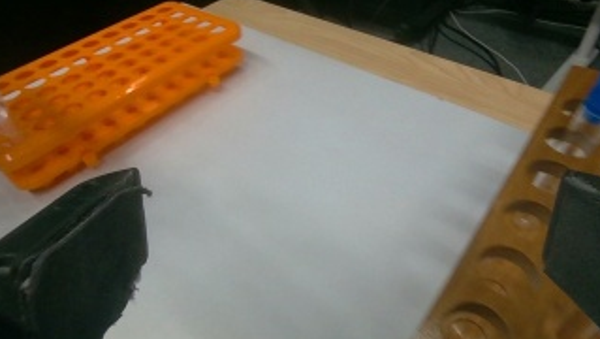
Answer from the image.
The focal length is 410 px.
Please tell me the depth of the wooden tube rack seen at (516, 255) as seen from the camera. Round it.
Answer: Approximately 0.16 m
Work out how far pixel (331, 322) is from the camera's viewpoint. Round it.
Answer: Approximately 0.24 m
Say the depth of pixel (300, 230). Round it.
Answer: Approximately 0.28 m
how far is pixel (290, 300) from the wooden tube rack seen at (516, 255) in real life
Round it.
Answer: Approximately 0.13 m
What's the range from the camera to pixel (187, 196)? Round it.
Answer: Approximately 0.31 m
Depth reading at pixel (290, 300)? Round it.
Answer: Approximately 0.25 m
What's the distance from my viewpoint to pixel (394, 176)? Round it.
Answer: Approximately 0.31 m
